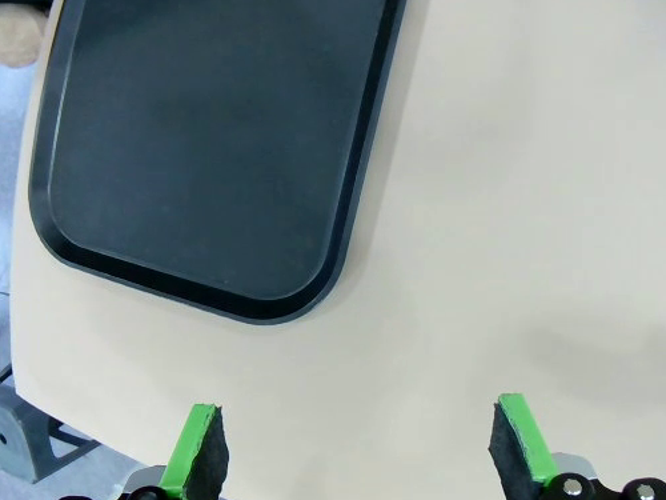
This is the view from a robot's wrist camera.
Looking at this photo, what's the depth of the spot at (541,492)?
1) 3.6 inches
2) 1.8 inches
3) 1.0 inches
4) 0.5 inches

1)

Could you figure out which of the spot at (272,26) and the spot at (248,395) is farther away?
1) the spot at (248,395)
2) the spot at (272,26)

1)

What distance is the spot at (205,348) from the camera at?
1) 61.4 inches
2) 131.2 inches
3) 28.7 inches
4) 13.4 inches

4)

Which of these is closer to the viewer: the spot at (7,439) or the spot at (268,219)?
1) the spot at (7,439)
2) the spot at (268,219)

2)

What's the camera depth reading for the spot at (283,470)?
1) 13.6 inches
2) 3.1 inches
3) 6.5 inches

1)

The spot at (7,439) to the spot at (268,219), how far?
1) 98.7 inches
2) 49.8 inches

2)

